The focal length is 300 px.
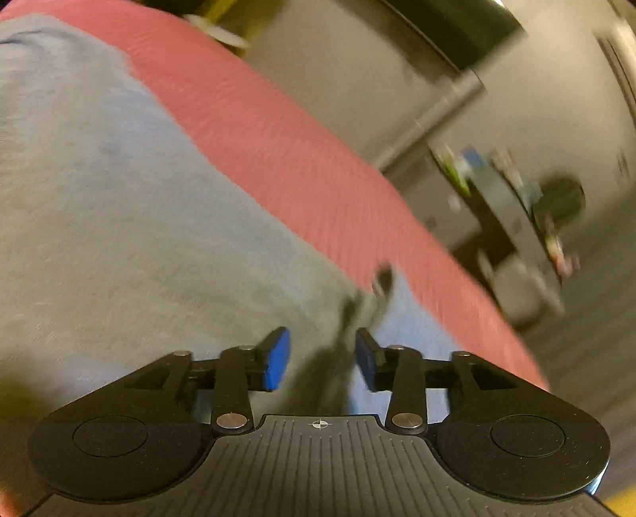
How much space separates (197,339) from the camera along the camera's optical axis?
0.369 feet

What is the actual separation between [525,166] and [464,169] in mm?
450

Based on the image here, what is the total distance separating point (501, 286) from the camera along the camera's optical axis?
4.328 feet

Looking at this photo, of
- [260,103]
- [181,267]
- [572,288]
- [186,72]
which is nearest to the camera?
[181,267]

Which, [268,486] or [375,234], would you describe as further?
[375,234]

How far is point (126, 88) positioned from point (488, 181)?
1589 millimetres

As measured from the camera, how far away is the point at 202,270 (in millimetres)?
135

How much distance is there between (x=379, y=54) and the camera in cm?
133.2

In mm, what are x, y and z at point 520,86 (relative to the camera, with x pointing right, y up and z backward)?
(1125, 1020, -1180)

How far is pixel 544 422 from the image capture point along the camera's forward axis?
0.049 metres

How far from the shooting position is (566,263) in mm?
1520

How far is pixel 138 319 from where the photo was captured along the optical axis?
10.3 centimetres

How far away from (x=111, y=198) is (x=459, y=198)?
1412 millimetres

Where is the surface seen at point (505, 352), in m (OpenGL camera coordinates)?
(0.363, -0.172, -0.490)

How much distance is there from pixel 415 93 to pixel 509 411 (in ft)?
5.827

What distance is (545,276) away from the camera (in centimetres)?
142.4

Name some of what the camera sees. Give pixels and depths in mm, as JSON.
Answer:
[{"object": "grey cloth", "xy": [119, 218], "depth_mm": 116}]

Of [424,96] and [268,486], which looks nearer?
[268,486]
